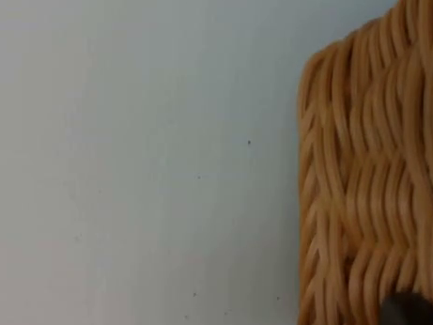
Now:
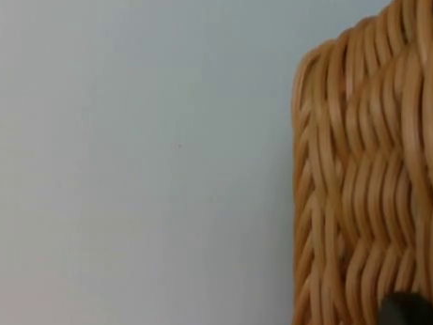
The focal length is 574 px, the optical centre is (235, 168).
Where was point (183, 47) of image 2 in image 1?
out of view
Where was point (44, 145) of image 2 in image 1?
out of view
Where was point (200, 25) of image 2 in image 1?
out of view
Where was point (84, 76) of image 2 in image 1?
out of view
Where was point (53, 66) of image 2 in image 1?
out of view
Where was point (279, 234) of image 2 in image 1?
out of view
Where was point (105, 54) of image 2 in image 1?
out of view
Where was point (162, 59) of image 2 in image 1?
out of view
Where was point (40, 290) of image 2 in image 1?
out of view
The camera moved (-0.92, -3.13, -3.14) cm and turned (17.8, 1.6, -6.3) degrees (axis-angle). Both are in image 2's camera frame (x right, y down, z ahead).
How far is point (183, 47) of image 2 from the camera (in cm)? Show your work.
Match in image 1: out of view, so can't triangulate
Estimated depth: about 26.5 cm
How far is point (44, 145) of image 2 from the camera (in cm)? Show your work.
Match in image 1: out of view, so can't triangulate
Estimated depth: about 21.8 cm
